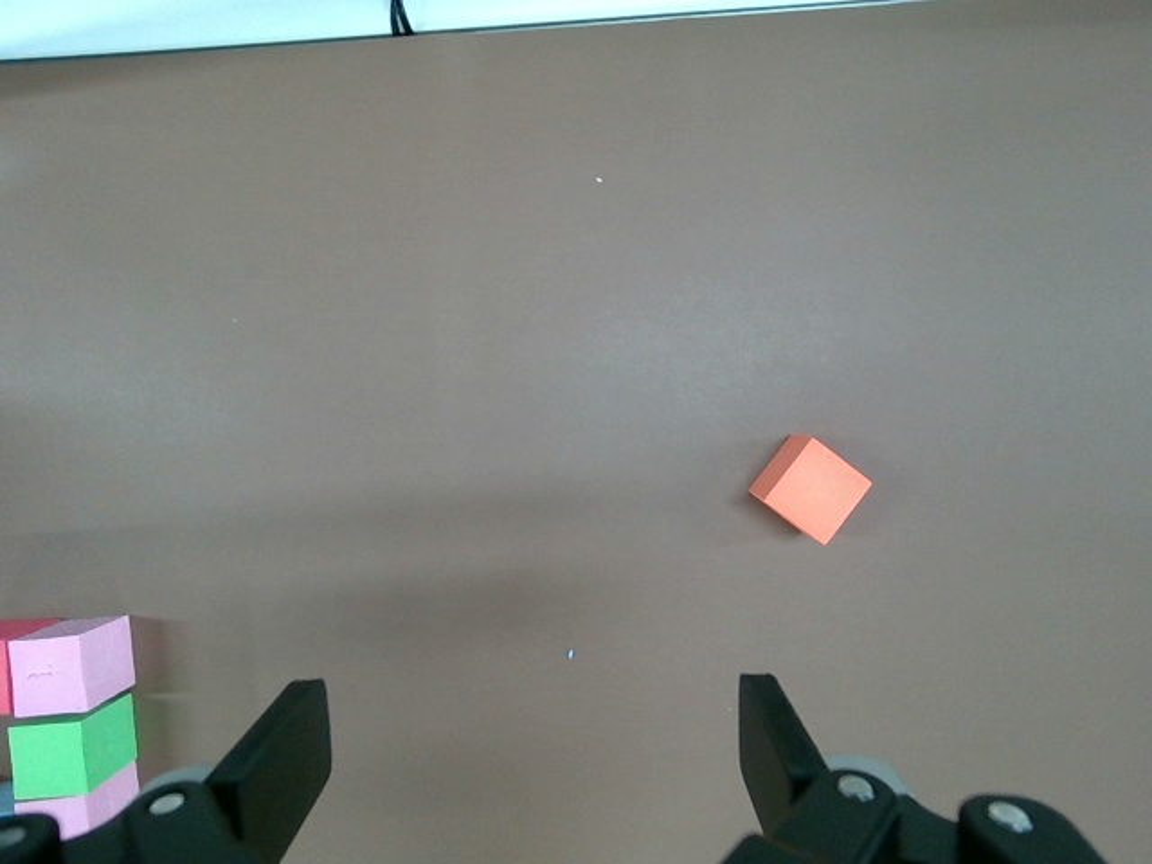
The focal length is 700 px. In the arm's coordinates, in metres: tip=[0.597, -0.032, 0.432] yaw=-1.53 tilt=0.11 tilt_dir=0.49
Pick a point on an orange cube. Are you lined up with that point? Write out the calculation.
Orange cube: at (810, 488)
Spot straight below the gripper: (588, 497)
Offset right in the picture ≈ 0.173 m
Offset up in the picture ≈ 0.012 m
Picture right, in the arm's axes = (cos(yaw), sin(yaw)) = (cos(-1.53), sin(-1.53)) = (0.041, -0.999)
Picture up, in the arm's axes = (-sin(yaw), cos(yaw)) = (0.999, 0.041)
Move = offset right · picture right + offset up · picture up = 0.173 · (0.041, -0.999) + 0.012 · (0.999, 0.041) = (0.019, -0.172) m
Target = tip + move = (0.597, -0.032) + (0.019, -0.172) = (0.616, -0.204) m
Distance to move = √(0.019² + (-0.172)²) = 0.173 m
Lined up (within 0.02 m)? 0.173 ≥ 0.02, so no
